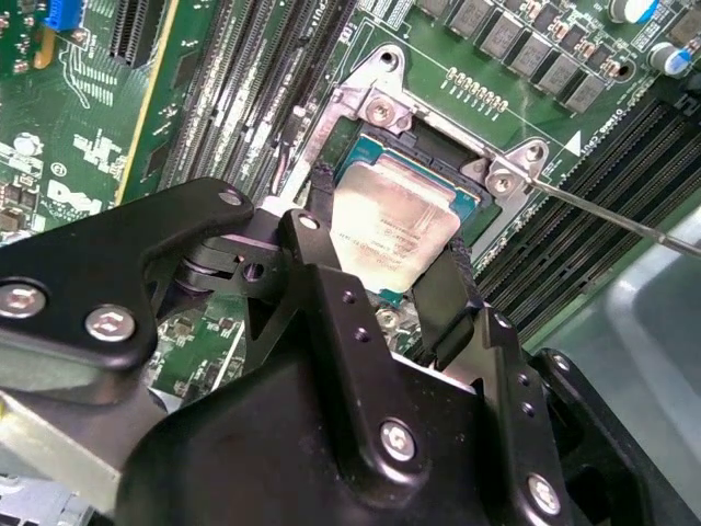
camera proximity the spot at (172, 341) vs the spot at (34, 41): The spot at (34, 41).
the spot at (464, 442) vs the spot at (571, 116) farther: The spot at (571, 116).
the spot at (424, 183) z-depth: 143 millimeters.
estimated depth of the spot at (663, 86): 124 millimeters.
